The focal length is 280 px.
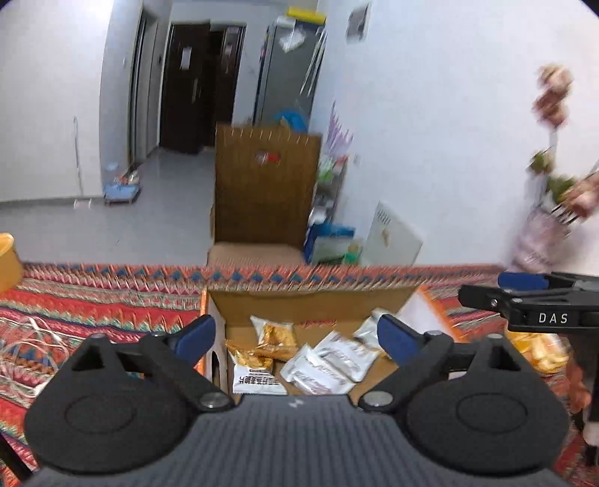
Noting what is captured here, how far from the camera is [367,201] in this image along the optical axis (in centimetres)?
162.7

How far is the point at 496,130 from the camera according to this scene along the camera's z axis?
28.14 inches

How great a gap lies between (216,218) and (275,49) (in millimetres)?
2177

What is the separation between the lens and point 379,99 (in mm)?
1440

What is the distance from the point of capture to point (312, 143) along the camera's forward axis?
101.5 centimetres

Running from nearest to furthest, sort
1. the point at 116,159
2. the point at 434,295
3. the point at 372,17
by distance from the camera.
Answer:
the point at 434,295 → the point at 372,17 → the point at 116,159

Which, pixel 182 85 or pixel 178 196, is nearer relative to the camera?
pixel 178 196

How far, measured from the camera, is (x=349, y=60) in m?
1.760

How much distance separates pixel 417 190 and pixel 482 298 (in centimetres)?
112.9

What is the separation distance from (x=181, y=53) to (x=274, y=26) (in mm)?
1903

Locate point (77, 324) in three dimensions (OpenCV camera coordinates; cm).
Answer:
(-32.7, 11.1, 30.9)

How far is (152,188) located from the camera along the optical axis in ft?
8.520

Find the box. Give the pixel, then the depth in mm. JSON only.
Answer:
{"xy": [311, 302], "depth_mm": 392}

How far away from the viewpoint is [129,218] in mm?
2023

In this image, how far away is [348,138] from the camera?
184.5 cm

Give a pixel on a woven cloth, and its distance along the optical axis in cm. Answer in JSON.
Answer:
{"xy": [94, 296], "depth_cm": 36.4}

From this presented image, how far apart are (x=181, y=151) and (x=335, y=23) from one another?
112.72 inches

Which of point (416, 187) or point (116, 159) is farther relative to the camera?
point (116, 159)

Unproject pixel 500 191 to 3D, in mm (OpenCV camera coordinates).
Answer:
(676, -194, 736)
